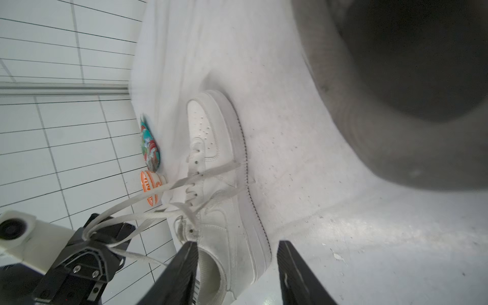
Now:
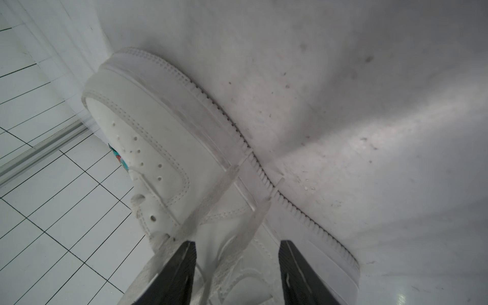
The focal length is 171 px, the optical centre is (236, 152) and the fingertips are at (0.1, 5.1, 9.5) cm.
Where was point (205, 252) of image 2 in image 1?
[209, 189]
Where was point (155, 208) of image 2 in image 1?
[199, 158]
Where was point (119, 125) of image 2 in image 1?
[204, 119]
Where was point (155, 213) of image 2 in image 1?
[198, 160]
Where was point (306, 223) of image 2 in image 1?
[254, 213]
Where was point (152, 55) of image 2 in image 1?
[228, 101]
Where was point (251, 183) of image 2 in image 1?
[240, 176]
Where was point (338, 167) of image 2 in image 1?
[279, 185]
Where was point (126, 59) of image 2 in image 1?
[217, 97]
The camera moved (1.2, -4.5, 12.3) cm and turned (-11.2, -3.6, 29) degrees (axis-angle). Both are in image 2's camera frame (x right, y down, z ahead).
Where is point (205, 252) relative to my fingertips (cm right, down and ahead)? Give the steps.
Match in image 1: (209, 189)
Lens distortion: small
Without the rotation = (209, 189) rotated by (11.2, 3.6, -29) degrees = (233, 162)
Shift in y = 162 - 252 = -90 px
Pixels from centre = 162 - 152 = 10 px
Depth = (focal length × move down - pixels from centre × move ahead) / shift = (171 × (-4.5) - 10 × 12.3) / (-90) = (-769.5 - 123) / (-90) = -892.5 / (-90) = 9.9 cm
Right of the camera ≈ -1.8 cm
Down from the camera ≈ 5.4 cm
Offset = (right, down, depth) - fingertips = (-1.8, 5.4, 9.9) - (0.1, 5.1, 9.5) = (-1.9, 0.3, 0.4) cm
Would closing now pinch that exact spot? yes
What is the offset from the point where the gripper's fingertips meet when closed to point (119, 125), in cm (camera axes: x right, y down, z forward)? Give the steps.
Match in image 1: (204, 119)
Lens distortion: small
Without the rotation = (204, 119) rotated by (11.2, 3.6, -29) degrees = (192, 103)
Shift in x = 192 - 119 = 73 px
Pixels from centre = 192 - 236 = -44 px
Depth = (focal length × move right - pixels from centre × move ahead) / shift = (171 × 1.2 - (-44) × 12.3) / 73 = (205.2 - (-541.2)) / 73 = 746.4 / 73 = 10.2 cm
Right of the camera = (x - centre x) × depth / focal length = (119 - 236) × 10.2 / 171 = -7.0 cm
Down from the camera = (y - centre y) × depth / focal length = (125 - 152) × 10.2 / 171 = -1.6 cm
Offset = (right, down, depth) - fingertips = (-7.0, -1.6, 10.2) - (0.1, 5.1, 9.5) = (-7.1, -6.7, 0.7) cm
Would closing now pinch that exact spot? no
